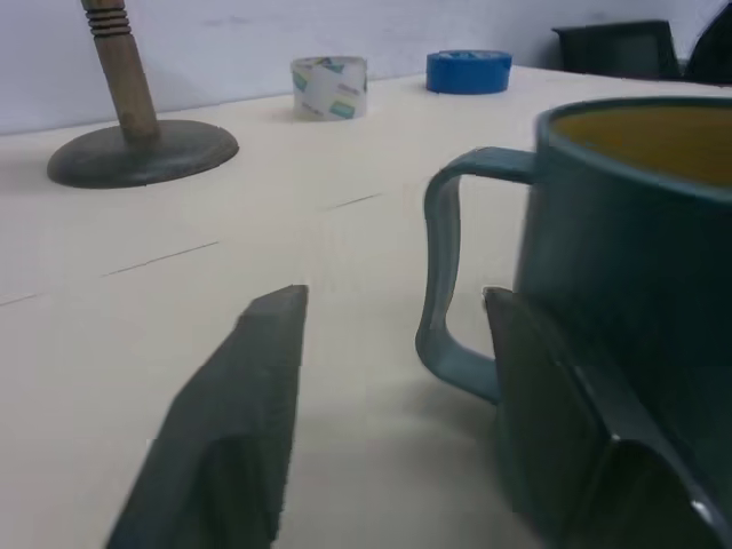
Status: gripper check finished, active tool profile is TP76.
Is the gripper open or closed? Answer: It is open.
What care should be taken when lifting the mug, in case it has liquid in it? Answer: Keep it upright and steady.
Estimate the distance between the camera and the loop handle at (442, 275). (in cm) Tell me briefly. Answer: 13.1 centimeters.
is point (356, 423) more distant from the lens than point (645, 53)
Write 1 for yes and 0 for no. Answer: 0
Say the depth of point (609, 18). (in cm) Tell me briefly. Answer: 86.9 centimeters or so.
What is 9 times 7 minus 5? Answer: 58
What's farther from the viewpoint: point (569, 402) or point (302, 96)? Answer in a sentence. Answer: I think point (302, 96).
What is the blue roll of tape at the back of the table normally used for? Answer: It is normally used for sticking, sealing or masking things.
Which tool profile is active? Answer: The active tool profile is TP76.
